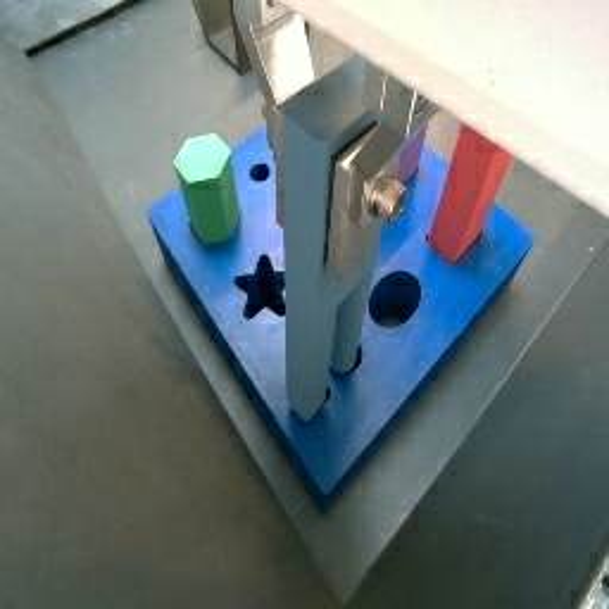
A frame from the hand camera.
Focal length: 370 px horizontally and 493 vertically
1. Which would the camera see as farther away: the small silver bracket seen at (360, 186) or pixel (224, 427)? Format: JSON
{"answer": "pixel (224, 427)"}
